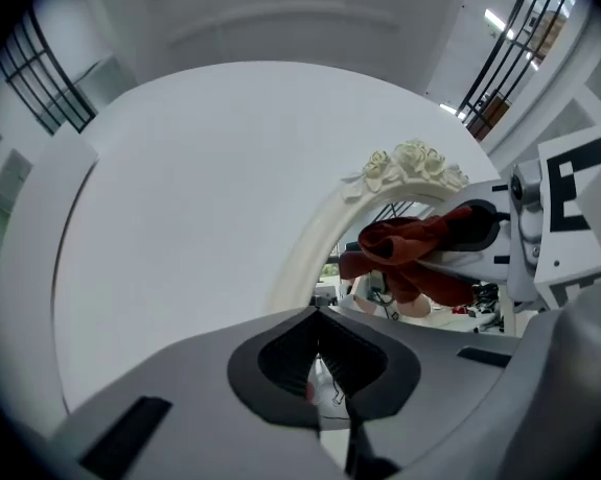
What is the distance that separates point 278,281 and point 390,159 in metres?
0.227

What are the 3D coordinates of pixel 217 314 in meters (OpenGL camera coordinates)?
(-0.097, -0.088, -0.168)

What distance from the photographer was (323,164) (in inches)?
8.74

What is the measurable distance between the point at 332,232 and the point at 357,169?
115 mm

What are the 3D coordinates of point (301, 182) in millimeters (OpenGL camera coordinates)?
(1, 82, -214)

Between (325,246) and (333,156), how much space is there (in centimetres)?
15.3

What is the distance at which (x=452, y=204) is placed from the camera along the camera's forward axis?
121 millimetres

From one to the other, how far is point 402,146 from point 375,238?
0.182 meters

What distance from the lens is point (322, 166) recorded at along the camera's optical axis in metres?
0.220

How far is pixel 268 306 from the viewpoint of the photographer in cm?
16.0

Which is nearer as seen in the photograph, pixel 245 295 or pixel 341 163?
pixel 245 295

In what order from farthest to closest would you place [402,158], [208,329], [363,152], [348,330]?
[363,152], [402,158], [208,329], [348,330]

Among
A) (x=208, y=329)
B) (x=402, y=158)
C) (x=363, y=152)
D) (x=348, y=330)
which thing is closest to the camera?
(x=348, y=330)

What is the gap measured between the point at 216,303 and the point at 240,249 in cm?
7.0

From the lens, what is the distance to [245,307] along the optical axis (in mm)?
167

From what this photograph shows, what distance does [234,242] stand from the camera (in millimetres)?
196

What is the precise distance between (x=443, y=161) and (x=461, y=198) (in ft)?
0.479

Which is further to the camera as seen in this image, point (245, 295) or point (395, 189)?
point (395, 189)

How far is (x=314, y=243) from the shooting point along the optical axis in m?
0.176

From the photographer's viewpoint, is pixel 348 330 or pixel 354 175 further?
pixel 354 175

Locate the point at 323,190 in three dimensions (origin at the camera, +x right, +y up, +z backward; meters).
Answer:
(0.030, 0.067, -0.204)

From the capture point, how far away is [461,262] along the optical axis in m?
0.090

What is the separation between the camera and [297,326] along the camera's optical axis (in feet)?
0.274
